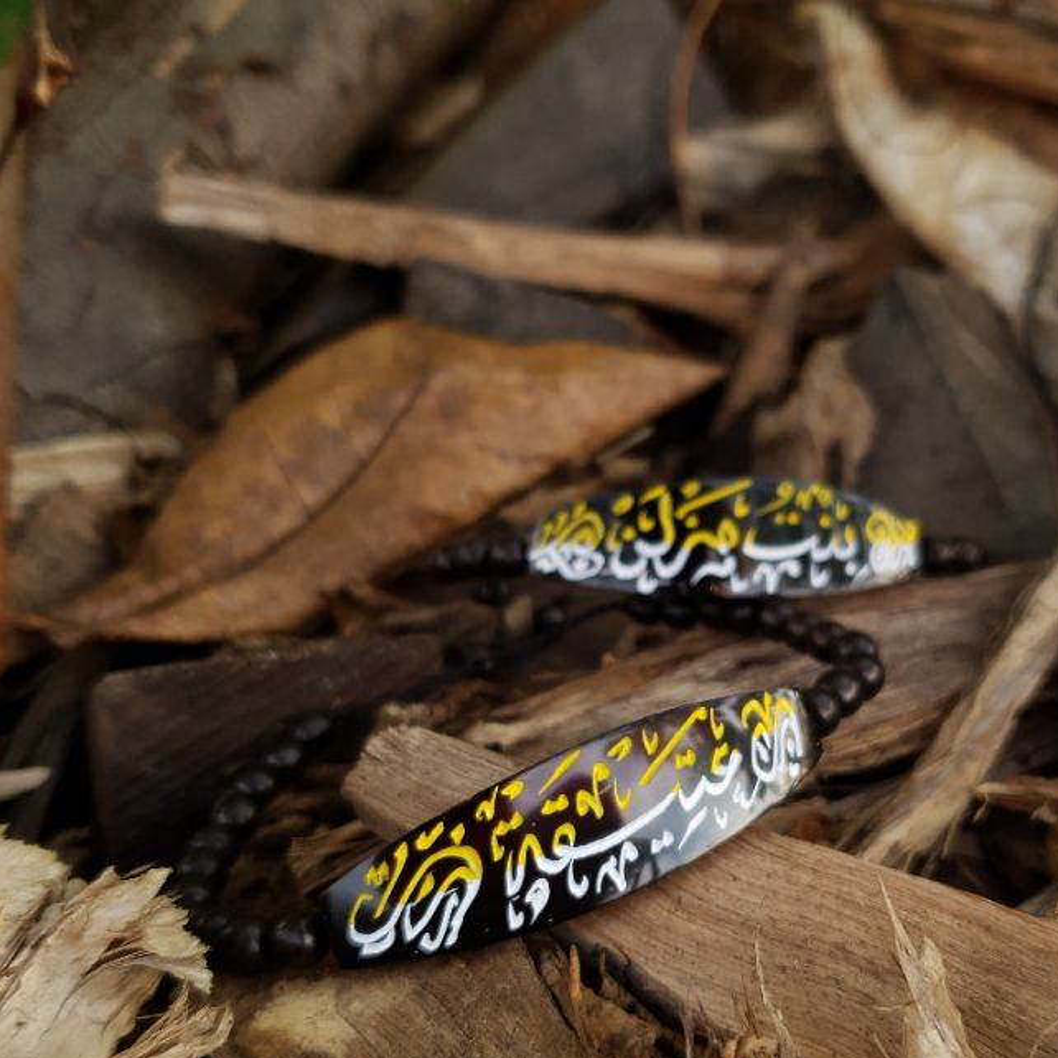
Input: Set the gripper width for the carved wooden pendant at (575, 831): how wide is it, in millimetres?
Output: It measures about 13mm.
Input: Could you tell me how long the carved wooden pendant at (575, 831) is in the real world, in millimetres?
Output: It's about 44mm long.
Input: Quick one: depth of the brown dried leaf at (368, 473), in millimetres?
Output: Around 208mm.
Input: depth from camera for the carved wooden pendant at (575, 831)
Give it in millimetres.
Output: I'd estimate 165mm.
